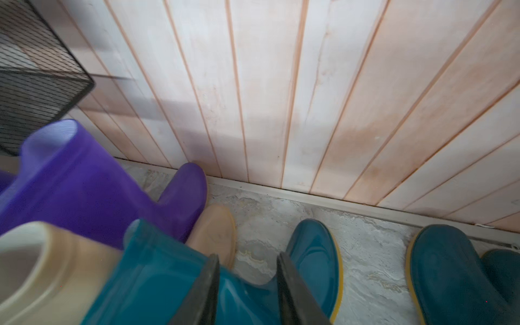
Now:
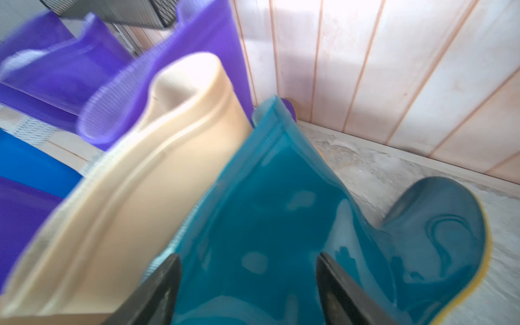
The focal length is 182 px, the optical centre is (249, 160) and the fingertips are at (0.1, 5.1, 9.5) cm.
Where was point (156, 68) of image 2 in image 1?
out of view
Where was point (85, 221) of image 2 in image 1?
out of view
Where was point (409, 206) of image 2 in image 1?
[294, 248]
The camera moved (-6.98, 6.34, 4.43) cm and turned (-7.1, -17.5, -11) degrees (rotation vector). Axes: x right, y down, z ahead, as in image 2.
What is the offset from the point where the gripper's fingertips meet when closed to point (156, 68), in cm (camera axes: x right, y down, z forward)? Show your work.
In image 1: out of view, so can't triangulate
Estimated depth ≈ 12.1 cm
Right of the camera ≈ -6.2 cm
Down from the camera ≈ -5.7 cm
Offset = (right, down, depth) - fingertips = (-6.2, -5.7, 12.1) - (0.1, 5.1, 9.5) = (-6.3, -10.8, 2.6) cm
If I closed now, would that point be between the fingertips? no
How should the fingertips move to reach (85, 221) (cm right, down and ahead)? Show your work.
In image 1: out of view, so can't triangulate
Estimated depth ≈ 8.9 cm
Right of the camera ≈ -8.0 cm
Down from the camera ≈ 2.8 cm
Offset = (right, down, depth) - fingertips = (-8.0, 2.8, 8.9) - (0.1, 5.1, 9.5) = (-8.1, -2.3, -0.6) cm
If I closed now, would that point be between the fingertips? no
